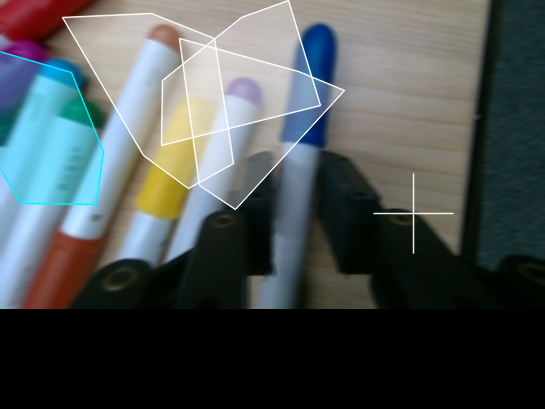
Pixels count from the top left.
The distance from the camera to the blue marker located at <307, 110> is 4.1 in.
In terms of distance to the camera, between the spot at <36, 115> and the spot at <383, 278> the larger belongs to the spot at <36, 115>.
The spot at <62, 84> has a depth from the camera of 4.5 in.
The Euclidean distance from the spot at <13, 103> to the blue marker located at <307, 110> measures 4.9 in.
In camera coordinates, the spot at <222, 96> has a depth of 4.7 in.
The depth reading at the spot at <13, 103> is 4.7 in.
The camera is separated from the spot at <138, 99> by 4.3 in.
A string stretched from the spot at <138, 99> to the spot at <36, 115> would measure 1.7 in.
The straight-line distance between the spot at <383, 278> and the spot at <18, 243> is 5.2 in.
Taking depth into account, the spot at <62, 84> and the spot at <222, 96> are 2.6 in apart.
